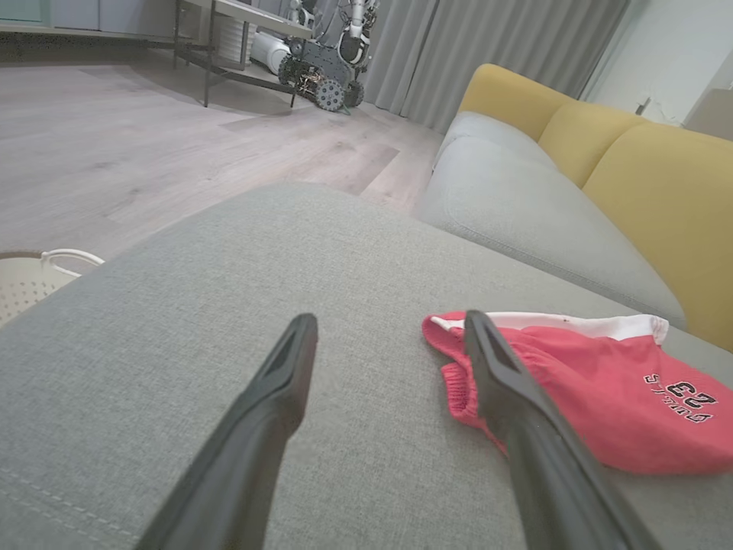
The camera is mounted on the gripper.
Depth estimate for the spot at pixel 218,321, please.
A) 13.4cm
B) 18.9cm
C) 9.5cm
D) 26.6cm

D

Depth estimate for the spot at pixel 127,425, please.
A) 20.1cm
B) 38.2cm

A

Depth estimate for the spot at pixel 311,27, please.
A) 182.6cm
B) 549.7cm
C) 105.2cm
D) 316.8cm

D

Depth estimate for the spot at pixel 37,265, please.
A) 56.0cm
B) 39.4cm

A

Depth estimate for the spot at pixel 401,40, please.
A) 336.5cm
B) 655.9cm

A

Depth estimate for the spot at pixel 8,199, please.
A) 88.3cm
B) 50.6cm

A

